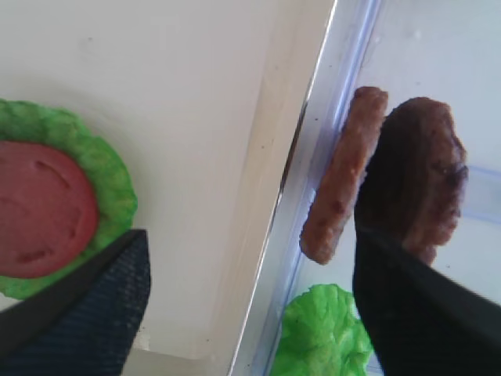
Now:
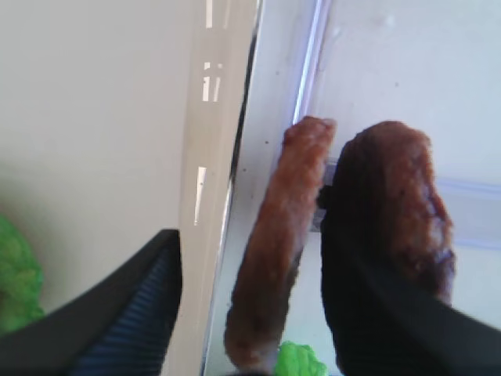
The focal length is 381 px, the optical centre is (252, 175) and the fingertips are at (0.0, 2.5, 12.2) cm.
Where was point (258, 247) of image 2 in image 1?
[342, 155]
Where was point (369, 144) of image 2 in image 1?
[406, 111]
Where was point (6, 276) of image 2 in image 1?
[109, 201]
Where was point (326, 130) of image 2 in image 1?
[382, 92]
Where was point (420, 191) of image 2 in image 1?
[446, 132]
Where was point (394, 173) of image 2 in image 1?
[427, 122]
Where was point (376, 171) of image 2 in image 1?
[413, 125]
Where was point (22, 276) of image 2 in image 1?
[122, 202]
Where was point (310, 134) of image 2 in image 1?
[374, 91]
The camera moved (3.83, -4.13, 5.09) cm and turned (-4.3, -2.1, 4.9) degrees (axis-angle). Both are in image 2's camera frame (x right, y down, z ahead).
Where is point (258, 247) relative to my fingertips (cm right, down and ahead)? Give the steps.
Match in image 1: (342, 155)
Lens distortion: small
Corrected for the turn = (342, 155) rotated by (4.3, 2.1, -4.9) degrees = (354, 117)
Shift in y = 117 − 247 = -130 px
Pixels from centre = 117 − 175 = -58 px
Depth = (focal length × move down − pixels from centre × move ahead) ÷ shift = (381 × (-4.13) − (-58) × 5.09) ÷ (-130) = (-1573.53 − (-295.22)) ÷ (-130) = -1278.31 ÷ (-130) = 9.8 cm
Right of the camera = (x − centre x) × depth ÷ focal length = (258 − 252) × 9.8 ÷ 381 = 0.2 cm
Down from the camera = (y − centre y) × depth ÷ focal length = (247 − 175) × 9.8 ÷ 381 = 1.9 cm
From the fingertips = (right, down, depth) − fingertips = (0.2, 1.9, 9.8) − (0.0, 2.5, 12.2) = (0.2, -0.6, -2.4) cm
Would closing now pinch that exact spot? maybe
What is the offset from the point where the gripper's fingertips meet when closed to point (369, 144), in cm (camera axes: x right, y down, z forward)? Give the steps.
Match in image 1: (406, 111)
Lens distortion: small
Corrected for the turn = (406, 111) rotated by (4.3, 2.1, -4.9) degrees = (418, 66)
Shift in y = 66 − 144 = -78 px
Pixels from centre = 66 − 175 = -109 px
Depth = (focal length × move down − pixels from centre × move ahead) ÷ shift = (381 × (-4.13) − (-109) × 5.09) ÷ (-78) = (-1573.53 − (-554.81)) ÷ (-78) = -1018.72 ÷ (-78) = 13.1 cm
Right of the camera = (x − centre x) × depth ÷ focal length = (369 − 252) × 13.1 ÷ 381 = 4.0 cm
Down from the camera = (y − centre y) × depth ÷ focal length = (144 − 175) × 13.1 ÷ 381 = -1.1 cm
From the fingertips = (right, down, depth) − fingertips = (4.0, -1.1, 13.1) − (0.0, 2.5, 12.2) = (4.0, -3.6, 0.9) cm
Would closing now pinch that exact spot? no
